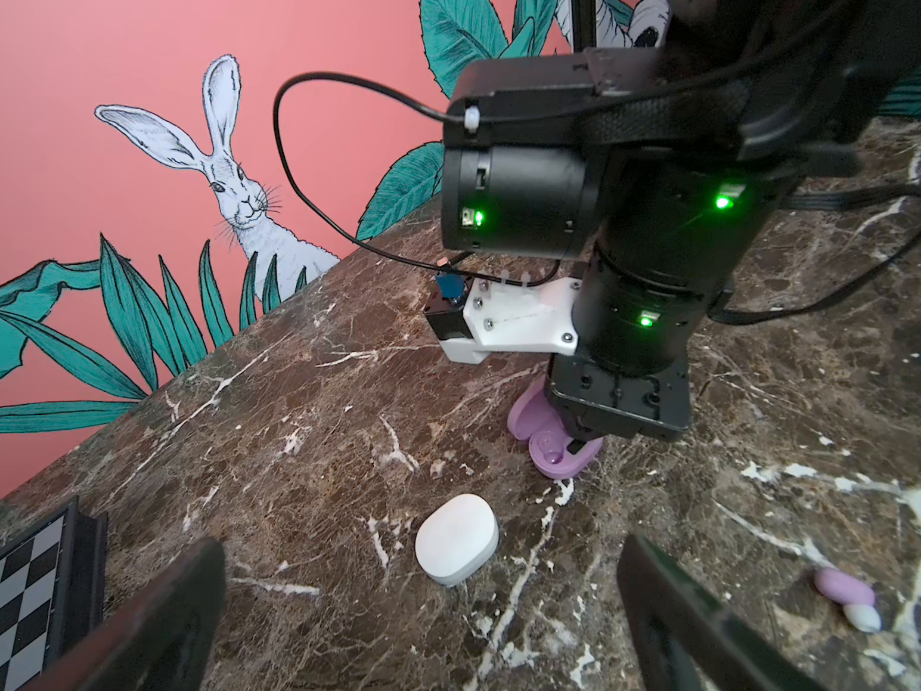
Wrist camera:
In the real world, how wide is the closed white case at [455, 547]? 59 mm
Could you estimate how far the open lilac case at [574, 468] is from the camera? 286 mm
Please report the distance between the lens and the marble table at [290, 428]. 426 mm
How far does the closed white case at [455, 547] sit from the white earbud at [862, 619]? 208 mm
